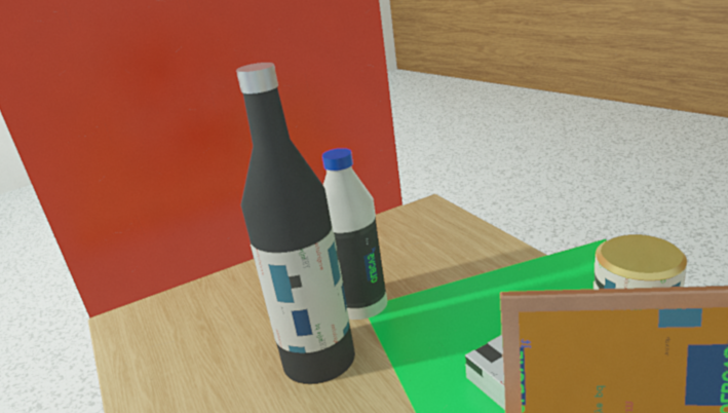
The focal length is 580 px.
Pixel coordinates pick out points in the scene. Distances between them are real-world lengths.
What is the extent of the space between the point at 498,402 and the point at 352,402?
0.439ft

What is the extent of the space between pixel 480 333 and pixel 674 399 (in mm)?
301

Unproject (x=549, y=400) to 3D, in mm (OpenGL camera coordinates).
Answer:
(103, -108, -318)

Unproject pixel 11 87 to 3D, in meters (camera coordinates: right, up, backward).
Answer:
(-0.429, 0.144, -0.732)

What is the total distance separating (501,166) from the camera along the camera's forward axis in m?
2.656

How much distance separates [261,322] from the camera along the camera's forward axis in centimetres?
67.5

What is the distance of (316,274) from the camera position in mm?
521

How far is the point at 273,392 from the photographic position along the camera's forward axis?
566 mm

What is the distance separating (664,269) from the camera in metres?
0.471

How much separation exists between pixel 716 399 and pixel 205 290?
600 millimetres

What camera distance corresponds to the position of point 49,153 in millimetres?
775

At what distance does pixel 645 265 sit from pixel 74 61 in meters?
0.700

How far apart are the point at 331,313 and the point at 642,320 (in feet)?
1.005

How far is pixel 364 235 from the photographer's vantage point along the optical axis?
24.07 inches

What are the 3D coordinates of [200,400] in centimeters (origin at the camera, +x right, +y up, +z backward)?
(-15.9, -18.9, -57.2)

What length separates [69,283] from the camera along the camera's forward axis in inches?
87.43

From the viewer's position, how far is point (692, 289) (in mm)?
292

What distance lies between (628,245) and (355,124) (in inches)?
21.61
